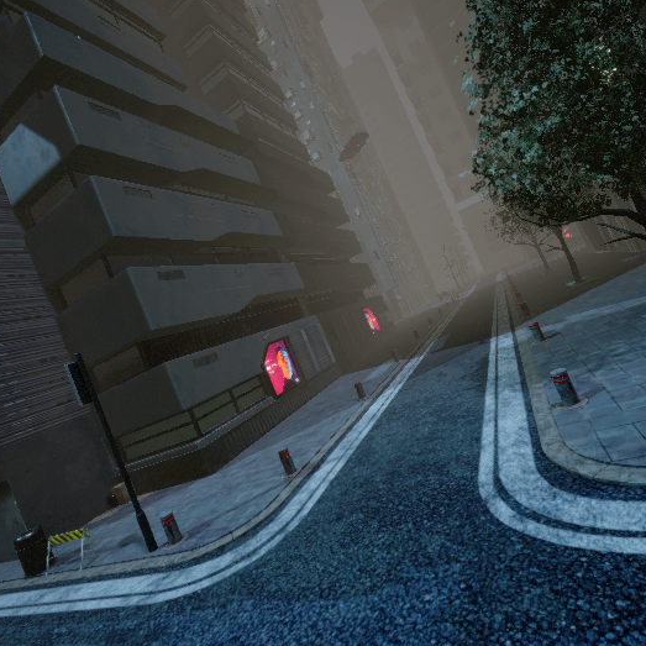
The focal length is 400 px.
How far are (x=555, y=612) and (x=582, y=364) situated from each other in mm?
5893

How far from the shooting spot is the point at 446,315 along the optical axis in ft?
99.1

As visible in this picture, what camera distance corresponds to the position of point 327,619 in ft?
13.0

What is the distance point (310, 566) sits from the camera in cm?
497

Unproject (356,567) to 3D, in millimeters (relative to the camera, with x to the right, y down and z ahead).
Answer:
(378, 2766, 4568)

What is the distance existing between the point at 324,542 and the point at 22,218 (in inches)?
581

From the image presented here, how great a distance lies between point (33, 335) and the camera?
12.5 m

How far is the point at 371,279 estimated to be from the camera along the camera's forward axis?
33348 millimetres

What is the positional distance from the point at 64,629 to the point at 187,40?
34.3m

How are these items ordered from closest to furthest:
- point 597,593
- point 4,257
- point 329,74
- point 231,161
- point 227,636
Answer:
point 597,593
point 227,636
point 4,257
point 231,161
point 329,74

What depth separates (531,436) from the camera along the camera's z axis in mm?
5938

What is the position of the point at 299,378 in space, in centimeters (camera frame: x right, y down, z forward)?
(-101, 236, 1708)

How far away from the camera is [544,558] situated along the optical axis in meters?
3.58

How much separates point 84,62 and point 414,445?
1576cm

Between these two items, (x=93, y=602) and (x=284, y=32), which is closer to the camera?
(x=93, y=602)

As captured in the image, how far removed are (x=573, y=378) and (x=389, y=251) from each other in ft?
179

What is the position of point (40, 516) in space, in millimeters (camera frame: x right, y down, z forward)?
(-7817, 5338, 11016)

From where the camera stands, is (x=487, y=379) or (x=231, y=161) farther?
(x=231, y=161)

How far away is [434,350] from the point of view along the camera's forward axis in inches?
669

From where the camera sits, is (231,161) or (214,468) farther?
(231,161)

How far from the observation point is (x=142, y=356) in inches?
488

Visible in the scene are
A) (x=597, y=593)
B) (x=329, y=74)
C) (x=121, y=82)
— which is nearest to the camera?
(x=597, y=593)

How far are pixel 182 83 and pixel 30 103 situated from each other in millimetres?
8944
